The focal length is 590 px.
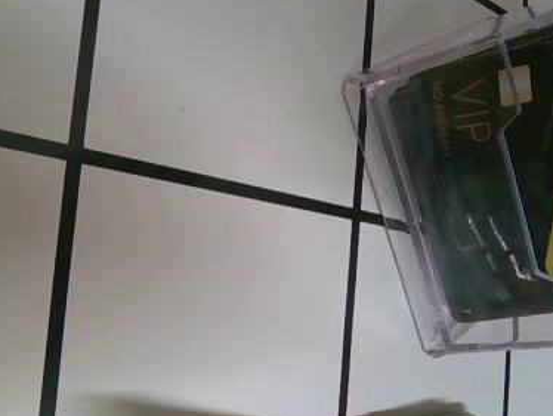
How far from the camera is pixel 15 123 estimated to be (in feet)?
0.424

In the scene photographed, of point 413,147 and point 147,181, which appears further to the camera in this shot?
point 413,147

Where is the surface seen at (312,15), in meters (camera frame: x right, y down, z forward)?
(0.011, -0.061, 0.194)

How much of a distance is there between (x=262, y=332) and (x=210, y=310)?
2.0cm

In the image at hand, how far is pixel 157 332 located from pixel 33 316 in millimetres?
33

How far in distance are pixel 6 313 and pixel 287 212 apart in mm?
88

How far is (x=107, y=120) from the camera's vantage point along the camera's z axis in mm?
144

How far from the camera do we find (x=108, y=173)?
0.144 meters

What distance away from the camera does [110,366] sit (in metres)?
0.140

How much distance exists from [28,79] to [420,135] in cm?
13.4

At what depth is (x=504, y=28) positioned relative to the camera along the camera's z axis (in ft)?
0.644

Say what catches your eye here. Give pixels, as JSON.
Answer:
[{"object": "clear box", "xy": [490, 187]}]

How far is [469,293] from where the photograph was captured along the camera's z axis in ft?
0.726

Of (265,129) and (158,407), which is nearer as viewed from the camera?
(158,407)

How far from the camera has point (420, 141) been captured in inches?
8.39

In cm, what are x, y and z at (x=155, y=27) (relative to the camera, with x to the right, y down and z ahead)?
(-3.2, -4.8, 15.6)

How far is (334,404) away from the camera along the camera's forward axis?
0.622 feet

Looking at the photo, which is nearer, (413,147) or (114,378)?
(114,378)
